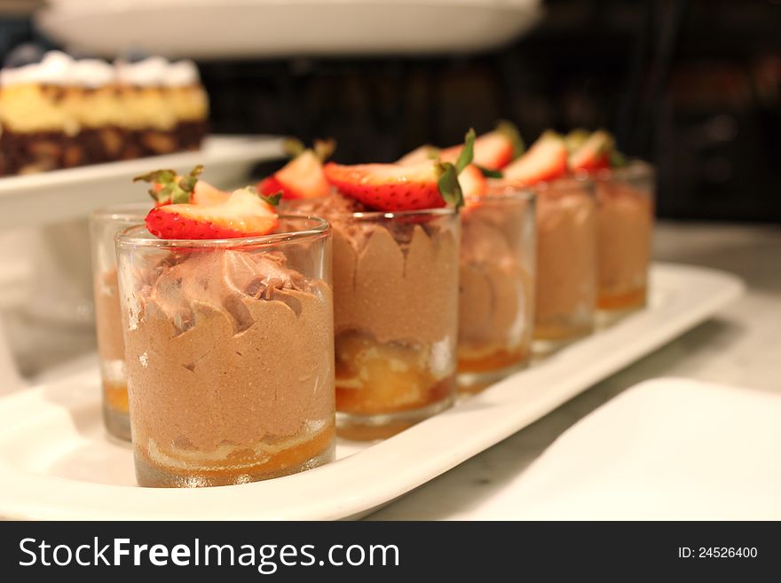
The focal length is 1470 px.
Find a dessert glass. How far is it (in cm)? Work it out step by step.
Pixel: (228, 355)
Opposite edges: (223, 483), (236, 240)
Size in pixels = √((236 - 223)² + (483 - 240)²) = 243 px
True size ≈ 6.8 cm
Depth = focal length · true size / size in pixels = 1470 · 6.8 / 243 = 41.1 cm
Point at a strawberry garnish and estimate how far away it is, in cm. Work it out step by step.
Pixel: (403, 182)
Opposite edges: (332, 184), (458, 180)
Size in pixels = √((458 - 332)² + (184 - 180)²) = 126 px
True size ≈ 4.0 cm
Depth = focal length · true size / size in pixels = 1470 · 4.0 / 126 = 46.7 cm
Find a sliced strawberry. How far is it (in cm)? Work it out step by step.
Pixel: (214, 218)
Opposite edges: (146, 224), (276, 214)
Size in pixels = √((276 - 146)² + (224 - 214)²) = 130 px
True size ≈ 3.7 cm
Depth = focal length · true size / size in pixels = 1470 · 3.7 / 130 = 41.8 cm
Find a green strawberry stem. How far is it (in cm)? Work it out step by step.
Pixel: (453, 171)
Opposite edges: (445, 201), (471, 129)
Size in pixels = √((471 - 445)² + (201 - 129)²) = 77 px
True size ≈ 2.4 cm
Depth = focal length · true size / size in pixels = 1470 · 2.4 / 77 = 45.8 cm
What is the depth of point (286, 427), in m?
0.418
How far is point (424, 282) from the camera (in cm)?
46.8
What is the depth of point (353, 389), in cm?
46.9
